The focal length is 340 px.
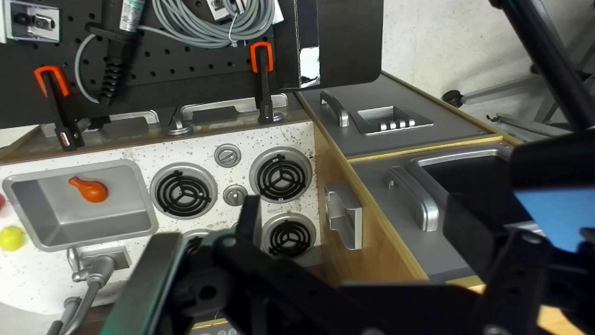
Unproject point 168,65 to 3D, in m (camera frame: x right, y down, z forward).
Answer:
(-0.172, -0.136, 0.454)

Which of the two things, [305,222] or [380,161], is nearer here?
[380,161]

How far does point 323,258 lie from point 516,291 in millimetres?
776

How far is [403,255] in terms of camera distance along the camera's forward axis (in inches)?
13.78

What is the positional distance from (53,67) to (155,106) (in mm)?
125

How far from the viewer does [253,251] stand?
10.6 centimetres

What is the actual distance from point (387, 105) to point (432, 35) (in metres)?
0.66

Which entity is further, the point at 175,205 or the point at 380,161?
the point at 175,205

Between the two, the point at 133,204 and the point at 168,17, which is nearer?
the point at 168,17

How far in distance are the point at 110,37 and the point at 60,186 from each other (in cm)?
46.6

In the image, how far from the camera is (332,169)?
59.9 centimetres

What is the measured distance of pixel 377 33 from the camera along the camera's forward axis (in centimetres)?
48.1

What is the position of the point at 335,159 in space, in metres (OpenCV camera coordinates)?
(0.063, -0.015, 0.560)

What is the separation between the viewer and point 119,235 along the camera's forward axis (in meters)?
0.72

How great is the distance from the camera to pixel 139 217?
769 millimetres

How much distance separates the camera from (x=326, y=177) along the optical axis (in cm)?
65.0

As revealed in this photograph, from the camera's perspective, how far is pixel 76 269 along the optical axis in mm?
738

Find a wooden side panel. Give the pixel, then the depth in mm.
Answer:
[379, 253], 420 mm
